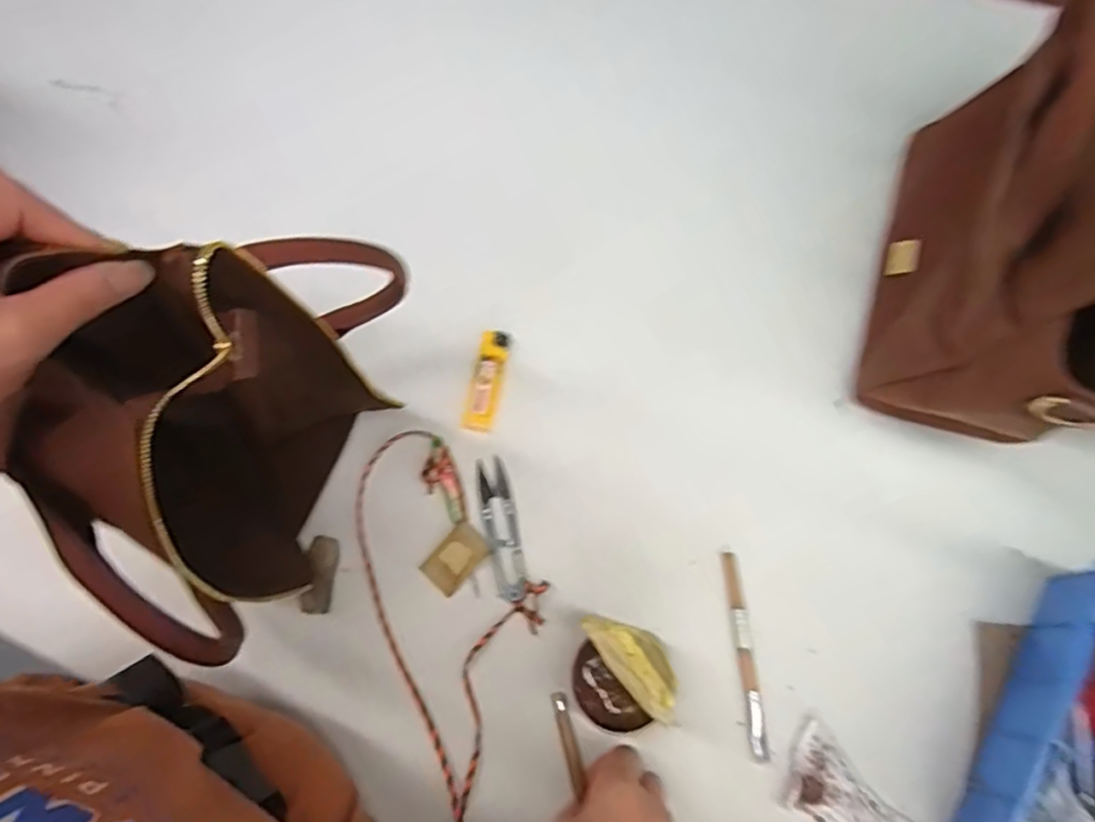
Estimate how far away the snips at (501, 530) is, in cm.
47.3
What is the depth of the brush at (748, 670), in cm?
43.9
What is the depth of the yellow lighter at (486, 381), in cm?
50.6
